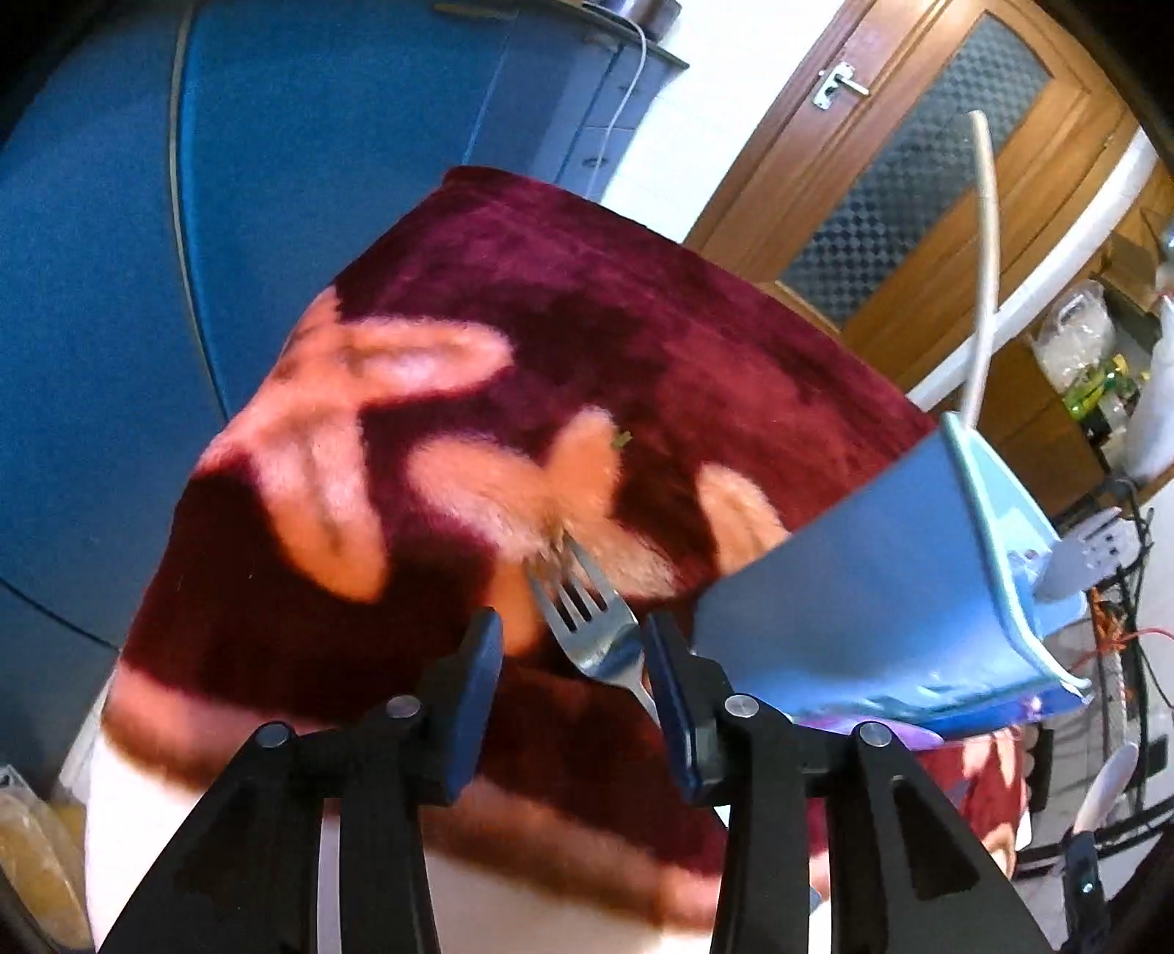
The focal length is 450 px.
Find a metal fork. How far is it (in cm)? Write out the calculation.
Pixel: (596, 637)
Opposite edges: (570, 660), (632, 613)
Span in the image = √((632 − 570)² + (660 − 613)²) = 78 px
Real span ≈ 2.5 cm
Distance = focal length × real span ÷ span in the image = 450 × 2.5 ÷ 78 = 14.4 cm
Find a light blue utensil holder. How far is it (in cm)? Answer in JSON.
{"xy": [899, 607], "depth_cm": 8.3}
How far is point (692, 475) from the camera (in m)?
0.18
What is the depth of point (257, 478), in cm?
12.9
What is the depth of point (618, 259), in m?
0.26
